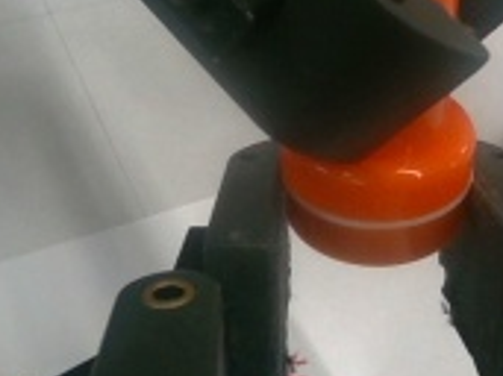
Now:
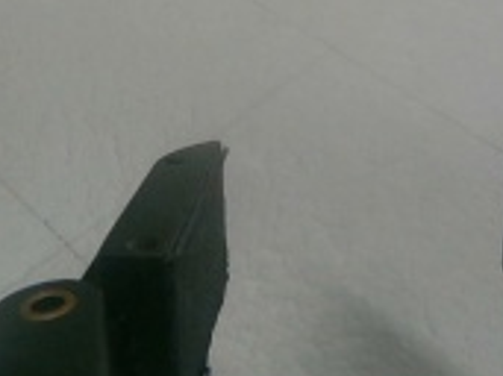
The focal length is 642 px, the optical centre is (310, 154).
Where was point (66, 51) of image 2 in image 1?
out of view
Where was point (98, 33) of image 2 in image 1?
out of view
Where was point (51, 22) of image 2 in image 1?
out of view
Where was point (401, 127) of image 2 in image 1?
out of view
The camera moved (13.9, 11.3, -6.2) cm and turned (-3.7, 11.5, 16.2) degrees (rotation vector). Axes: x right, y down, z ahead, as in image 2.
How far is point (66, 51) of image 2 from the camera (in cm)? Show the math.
In image 1: out of view, so can't triangulate
Estimated depth ≈ 18.0 cm
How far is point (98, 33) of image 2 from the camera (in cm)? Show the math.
In image 1: out of view, so can't triangulate
Estimated depth ≈ 18.6 cm
